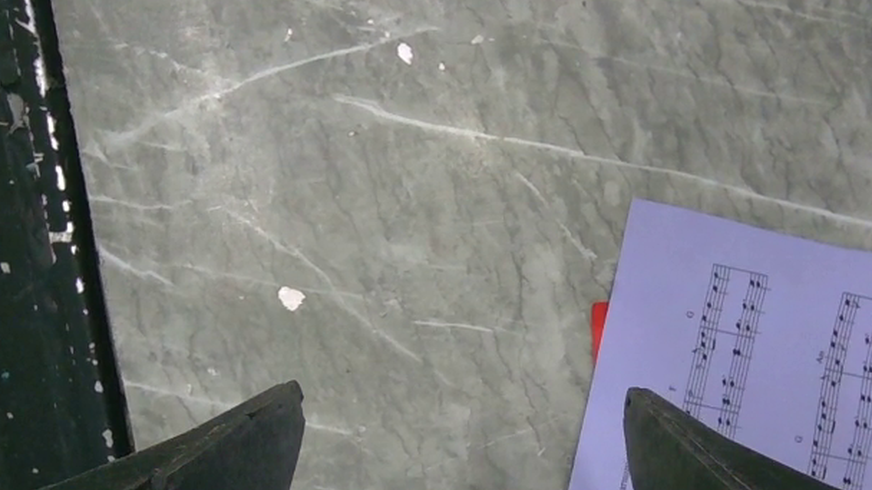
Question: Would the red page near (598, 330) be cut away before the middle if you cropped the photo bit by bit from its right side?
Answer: yes

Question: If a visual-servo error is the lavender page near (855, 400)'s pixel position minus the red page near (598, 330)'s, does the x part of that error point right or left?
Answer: right

